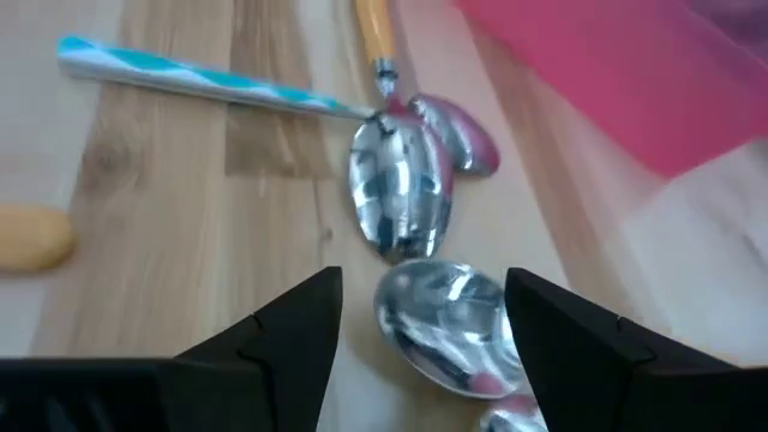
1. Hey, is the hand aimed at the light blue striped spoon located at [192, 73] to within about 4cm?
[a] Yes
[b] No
b
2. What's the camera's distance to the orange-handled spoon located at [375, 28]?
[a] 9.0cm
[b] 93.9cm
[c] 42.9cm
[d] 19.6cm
d
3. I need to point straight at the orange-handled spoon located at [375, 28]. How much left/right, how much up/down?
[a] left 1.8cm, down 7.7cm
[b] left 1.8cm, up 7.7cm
b
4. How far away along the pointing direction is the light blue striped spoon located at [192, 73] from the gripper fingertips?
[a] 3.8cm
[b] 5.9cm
b
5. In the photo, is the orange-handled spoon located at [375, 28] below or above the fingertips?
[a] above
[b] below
a
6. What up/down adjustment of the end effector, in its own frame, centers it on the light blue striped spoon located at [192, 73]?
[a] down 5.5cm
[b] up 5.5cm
b
